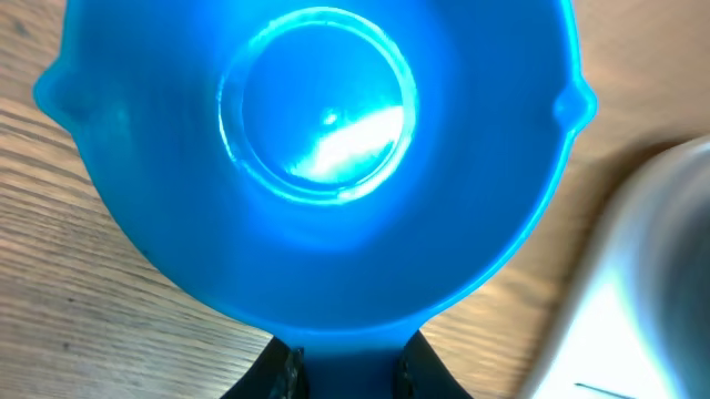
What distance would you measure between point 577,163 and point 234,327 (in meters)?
0.20

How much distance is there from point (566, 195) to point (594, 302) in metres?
0.06

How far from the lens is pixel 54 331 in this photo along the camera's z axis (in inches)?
6.07

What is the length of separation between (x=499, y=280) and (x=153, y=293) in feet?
0.58

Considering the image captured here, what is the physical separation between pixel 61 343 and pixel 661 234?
0.28 meters

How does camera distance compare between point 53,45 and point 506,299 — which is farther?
point 506,299

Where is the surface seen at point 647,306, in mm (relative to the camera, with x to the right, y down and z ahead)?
(144, 53, 177)

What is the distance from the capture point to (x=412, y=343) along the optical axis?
0.07 m

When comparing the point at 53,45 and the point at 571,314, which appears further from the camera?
the point at 571,314

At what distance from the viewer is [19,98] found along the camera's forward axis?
140mm

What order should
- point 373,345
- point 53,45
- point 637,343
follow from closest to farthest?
point 373,345 → point 53,45 → point 637,343

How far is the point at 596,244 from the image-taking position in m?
0.20

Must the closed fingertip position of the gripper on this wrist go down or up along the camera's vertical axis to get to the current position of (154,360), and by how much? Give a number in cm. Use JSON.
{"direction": "down", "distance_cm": 4.1}

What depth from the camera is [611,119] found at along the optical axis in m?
0.20

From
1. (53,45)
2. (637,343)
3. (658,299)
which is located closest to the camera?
(53,45)

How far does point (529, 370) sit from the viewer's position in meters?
0.21

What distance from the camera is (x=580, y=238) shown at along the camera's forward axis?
20.9 cm

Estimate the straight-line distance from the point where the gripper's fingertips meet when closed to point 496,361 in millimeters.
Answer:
151

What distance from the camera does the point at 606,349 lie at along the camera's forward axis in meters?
0.20

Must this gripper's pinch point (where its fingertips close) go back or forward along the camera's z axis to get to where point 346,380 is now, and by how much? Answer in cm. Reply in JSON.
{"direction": "back", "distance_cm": 2.4}

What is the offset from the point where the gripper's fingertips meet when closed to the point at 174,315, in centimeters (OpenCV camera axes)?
(-8.2, 1.9, 6.9)

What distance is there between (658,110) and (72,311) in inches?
12.63

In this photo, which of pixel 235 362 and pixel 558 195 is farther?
pixel 558 195

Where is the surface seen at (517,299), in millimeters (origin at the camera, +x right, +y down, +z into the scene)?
(92, 57, 205)

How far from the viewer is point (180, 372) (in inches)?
6.63

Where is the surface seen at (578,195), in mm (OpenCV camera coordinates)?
(127, -3, 204)

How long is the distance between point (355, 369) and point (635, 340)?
0.20 m
